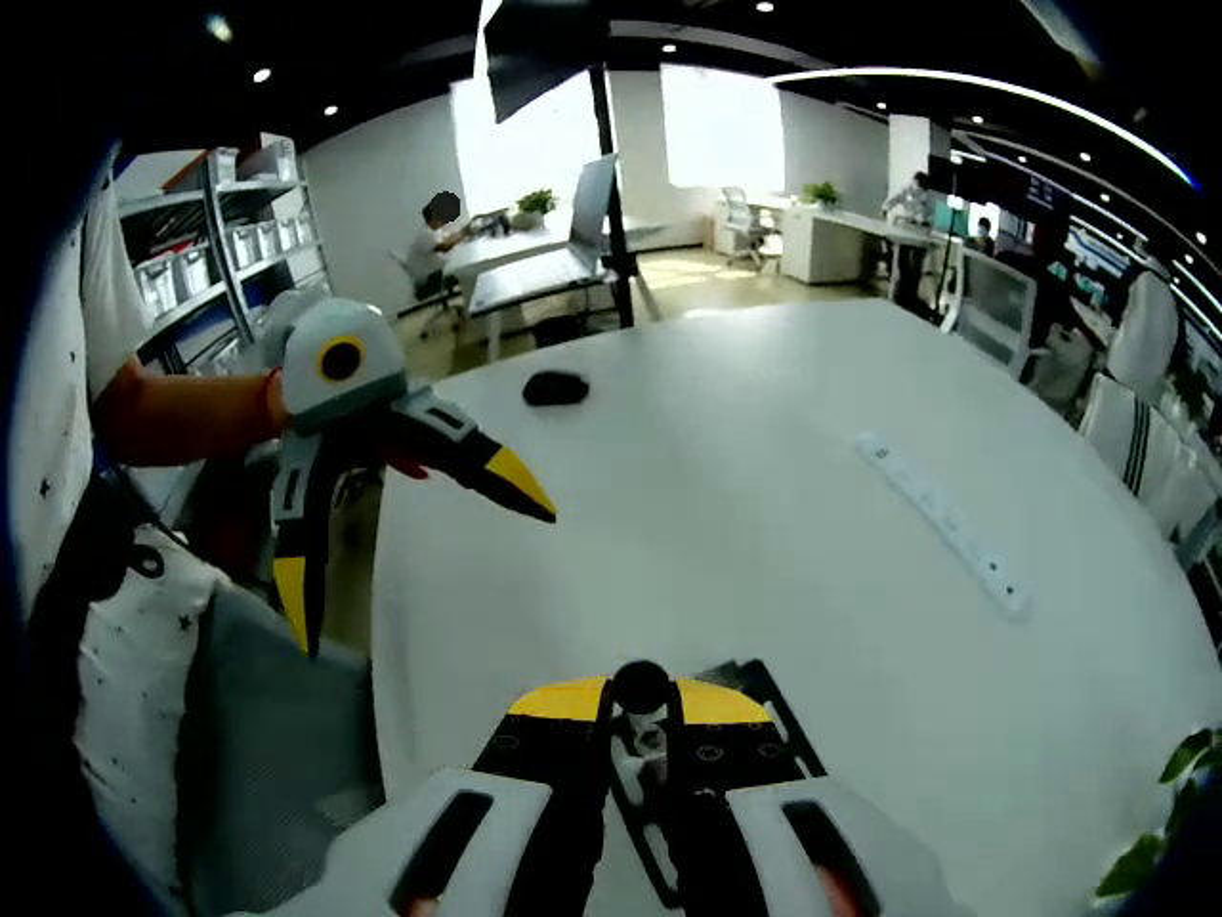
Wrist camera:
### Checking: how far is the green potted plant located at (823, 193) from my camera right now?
287.1 cm

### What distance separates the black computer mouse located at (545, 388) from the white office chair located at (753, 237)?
406.4 cm

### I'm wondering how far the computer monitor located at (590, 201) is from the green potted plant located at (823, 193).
374.3 cm

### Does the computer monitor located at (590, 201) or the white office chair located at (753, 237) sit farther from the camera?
The white office chair

